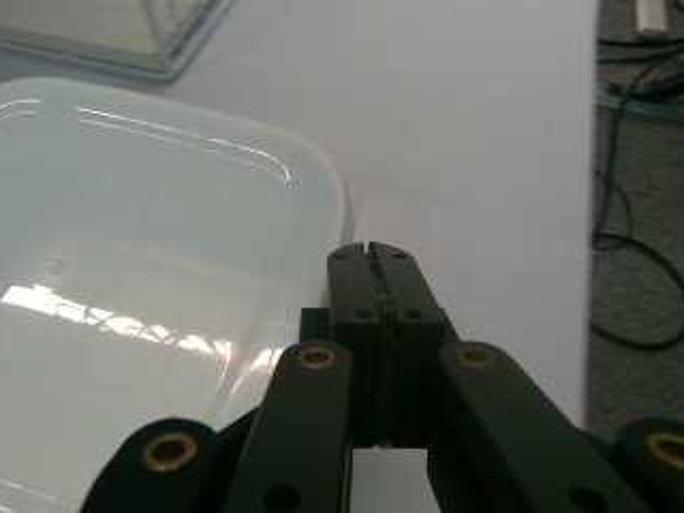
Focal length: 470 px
| the white lidded container located at (88, 289) distance from viewpoint (centimeters) | 17.4 |
| the point at (347, 84) range from camera (centimeters) | 22.9 |
| the point at (86, 219) distance from lens (centimeters) | 18.8 |
| camera-to-point at (107, 343) distance (centimeters) | 16.4 |
| the point at (45, 56) distance from viewpoint (centimeters) | 23.6 |
| distance camera to the point at (360, 24) (centimeters) | 25.1 |
| depth separation the point at (467, 323) to the point at (204, 154) (centimeters) | 2.6 |
